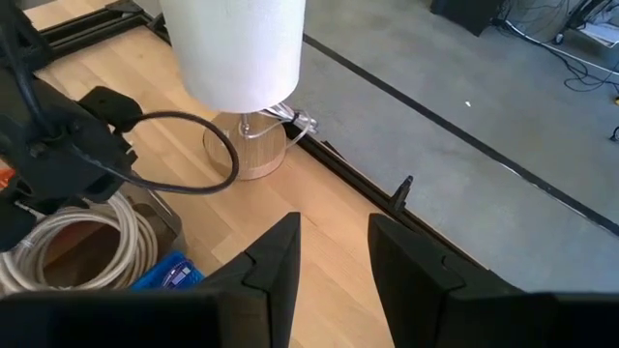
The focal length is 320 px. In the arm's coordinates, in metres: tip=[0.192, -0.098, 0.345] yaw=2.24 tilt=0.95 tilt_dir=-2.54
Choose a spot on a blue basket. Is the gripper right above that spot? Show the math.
Blue basket: at (186, 276)
Where the gripper would land: (290, 338)
Error right in the picture ≈ -0.133 m
Error up in the picture ≈ 0.059 m
Picture right, in the arm's axes = (cos(yaw), sin(yaw)) = (cos(2.24), sin(2.24)) = (-0.620, 0.784)
Picture up, in the arm's axes = (-sin(yaw), cos(yaw)) = (-0.784, -0.620)
Move = error right · picture right + error up · picture up = -0.133 · (-0.620, 0.784) + 0.059 · (-0.784, -0.620) = (0.036, -0.141) m
Target = tip + move = (0.192, -0.098) + (0.036, -0.141) = (0.228, -0.239) m
Distance to move = √(0.036² + (-0.141)²) = 0.146 m
Lined up (within 0.02 m)? 0.146 ≥ 0.02, so no
